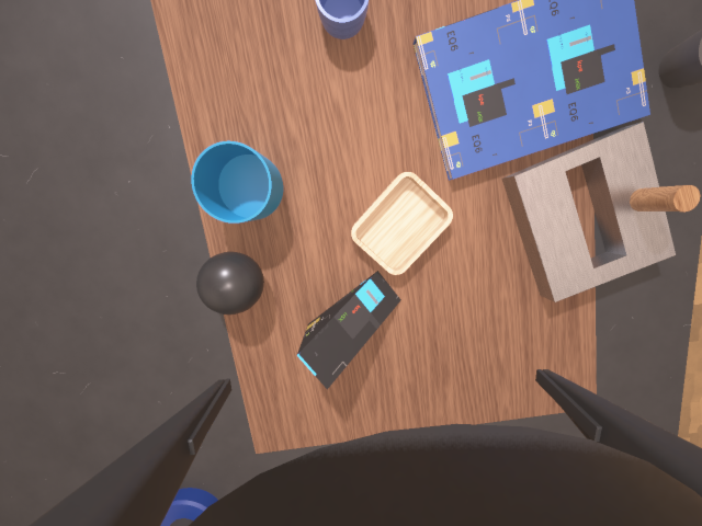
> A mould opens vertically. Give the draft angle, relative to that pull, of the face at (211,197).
approximately 1°
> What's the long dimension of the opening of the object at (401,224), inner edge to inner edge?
approximately 8.5 cm
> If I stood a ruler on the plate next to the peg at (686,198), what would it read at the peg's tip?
approximately 4.4 cm
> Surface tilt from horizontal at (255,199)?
approximately 0°
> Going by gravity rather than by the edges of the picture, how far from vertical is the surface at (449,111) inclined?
approximately 90°
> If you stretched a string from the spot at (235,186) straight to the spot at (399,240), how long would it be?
approximately 19.2 cm
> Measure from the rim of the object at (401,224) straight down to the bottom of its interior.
approximately 1.5 cm
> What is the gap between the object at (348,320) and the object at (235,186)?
approximately 12.6 cm
